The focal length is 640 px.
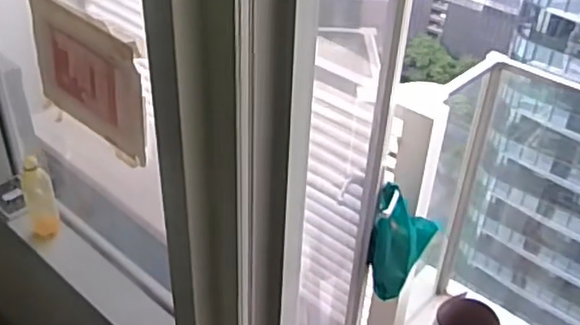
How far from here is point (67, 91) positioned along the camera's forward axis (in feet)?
3.471

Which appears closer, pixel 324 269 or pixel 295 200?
pixel 295 200

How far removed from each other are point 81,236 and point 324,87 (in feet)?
2.721

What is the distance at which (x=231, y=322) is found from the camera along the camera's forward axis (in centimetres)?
92.9

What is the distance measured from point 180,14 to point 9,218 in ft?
2.898

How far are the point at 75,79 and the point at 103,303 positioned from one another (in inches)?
20.54

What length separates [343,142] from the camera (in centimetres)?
189.6

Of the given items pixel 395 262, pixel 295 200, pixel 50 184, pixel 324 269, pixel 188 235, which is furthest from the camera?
pixel 324 269

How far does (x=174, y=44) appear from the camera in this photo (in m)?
0.649

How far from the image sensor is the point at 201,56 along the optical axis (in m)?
0.666

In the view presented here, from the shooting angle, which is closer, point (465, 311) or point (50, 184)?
point (50, 184)

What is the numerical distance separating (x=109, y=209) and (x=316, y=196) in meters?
0.878

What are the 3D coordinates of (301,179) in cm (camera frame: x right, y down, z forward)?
(1.7, 2.4, 89.2)

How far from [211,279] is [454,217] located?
164.1cm

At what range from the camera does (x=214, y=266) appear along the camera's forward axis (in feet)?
2.822

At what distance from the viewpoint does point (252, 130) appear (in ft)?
2.555

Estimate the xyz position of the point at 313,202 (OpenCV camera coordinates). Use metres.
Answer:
(0.076, 0.133, 2.107)

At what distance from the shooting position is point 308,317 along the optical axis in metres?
2.418

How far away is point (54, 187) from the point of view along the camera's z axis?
4.329 feet

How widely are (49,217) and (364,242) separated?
81.8 cm

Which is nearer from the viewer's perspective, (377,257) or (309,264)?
(377,257)

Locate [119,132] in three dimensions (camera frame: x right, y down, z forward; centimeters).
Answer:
(-26.8, -4.7, 99.9)

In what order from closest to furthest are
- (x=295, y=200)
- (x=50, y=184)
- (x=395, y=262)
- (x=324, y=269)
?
1. (x=295, y=200)
2. (x=50, y=184)
3. (x=395, y=262)
4. (x=324, y=269)
